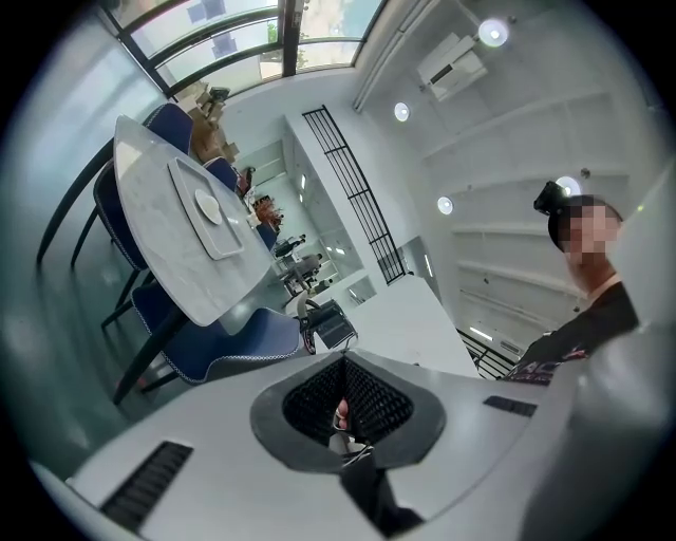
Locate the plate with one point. (210, 206)
